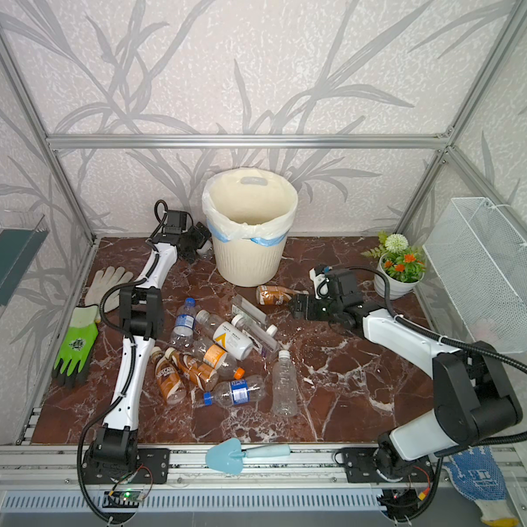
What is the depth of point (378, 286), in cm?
104.0
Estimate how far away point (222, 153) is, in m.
1.029
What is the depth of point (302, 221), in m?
1.254
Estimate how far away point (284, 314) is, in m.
1.021
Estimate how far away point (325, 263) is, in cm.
116.8
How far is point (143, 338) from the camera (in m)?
0.739
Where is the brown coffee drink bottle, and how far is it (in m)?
(266, 294), 1.001 m
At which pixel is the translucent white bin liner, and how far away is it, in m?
(264, 203), 1.067 m
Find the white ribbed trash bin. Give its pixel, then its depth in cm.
(249, 222), 85.7 cm
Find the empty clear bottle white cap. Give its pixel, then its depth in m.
(284, 365), 0.891 m
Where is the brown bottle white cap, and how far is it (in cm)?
(168, 377), 84.2 cm
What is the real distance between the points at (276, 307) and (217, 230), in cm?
33.1
